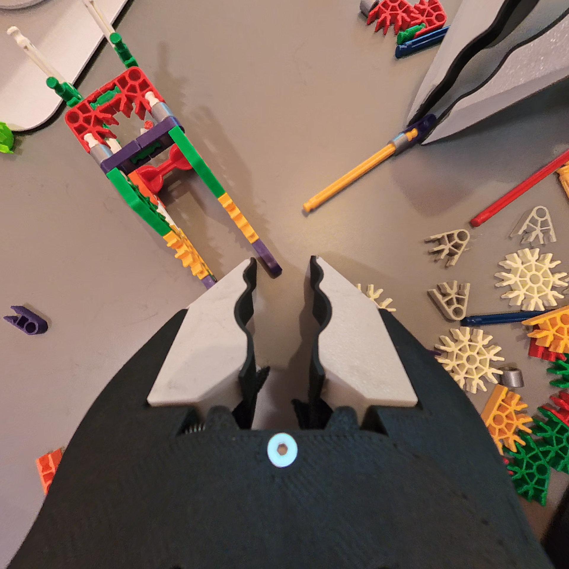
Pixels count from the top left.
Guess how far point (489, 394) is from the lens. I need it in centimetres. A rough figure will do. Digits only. 14
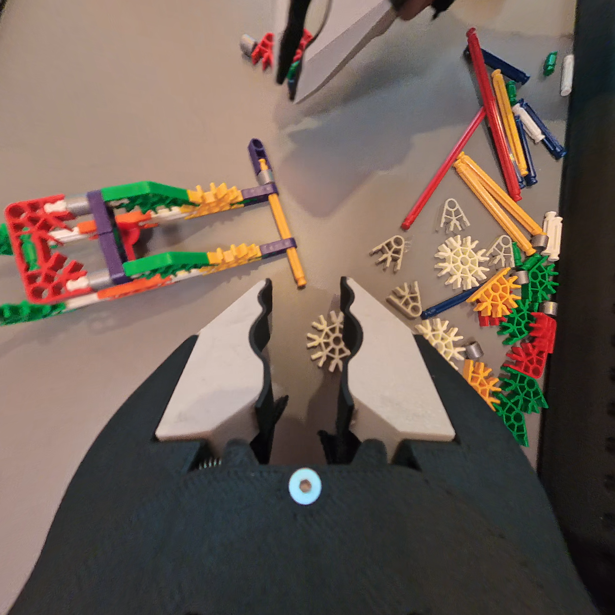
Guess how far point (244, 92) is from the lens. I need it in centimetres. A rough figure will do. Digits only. 18
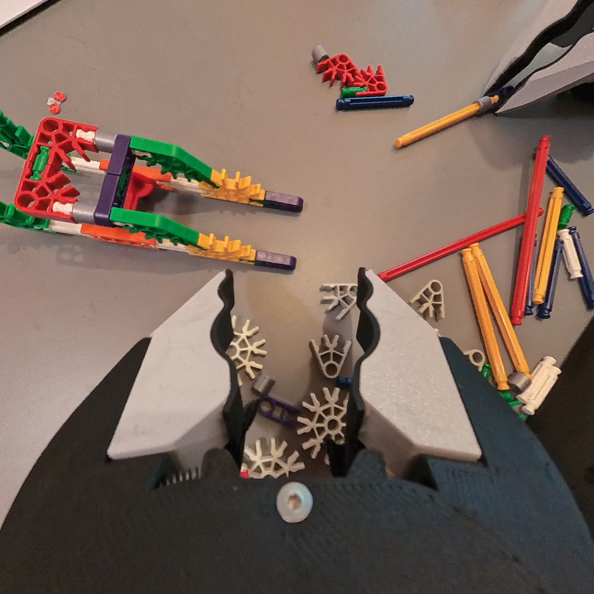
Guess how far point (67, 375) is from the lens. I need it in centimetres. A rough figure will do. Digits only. 15
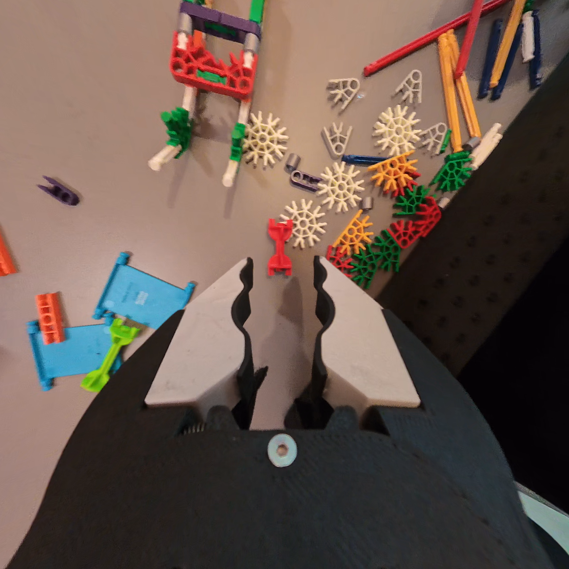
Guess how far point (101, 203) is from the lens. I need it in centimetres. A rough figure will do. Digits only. 18
